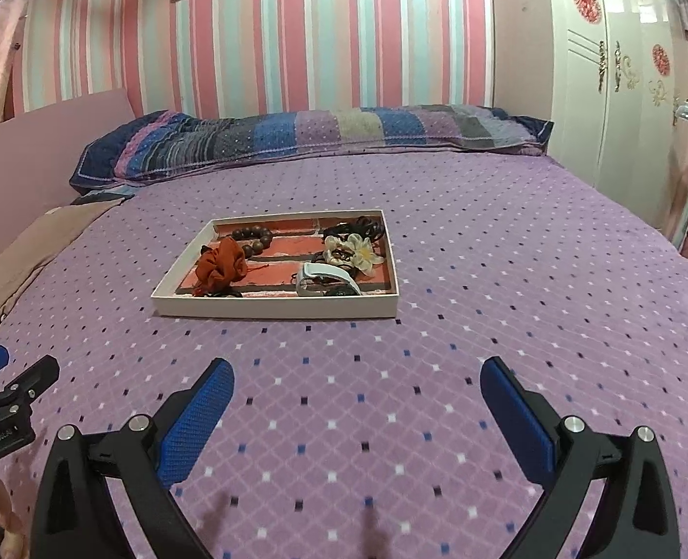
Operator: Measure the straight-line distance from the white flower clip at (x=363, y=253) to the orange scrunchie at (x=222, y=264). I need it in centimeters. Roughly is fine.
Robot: 20
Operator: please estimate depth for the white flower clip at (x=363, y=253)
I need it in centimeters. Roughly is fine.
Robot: 43
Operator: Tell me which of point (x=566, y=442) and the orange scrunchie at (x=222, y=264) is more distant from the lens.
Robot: orange scrunchie at (x=222, y=264)
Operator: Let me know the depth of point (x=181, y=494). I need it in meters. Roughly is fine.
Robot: 0.18
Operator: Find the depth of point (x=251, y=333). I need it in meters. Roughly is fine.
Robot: 0.35
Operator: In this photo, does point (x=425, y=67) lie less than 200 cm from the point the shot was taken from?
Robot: Yes.
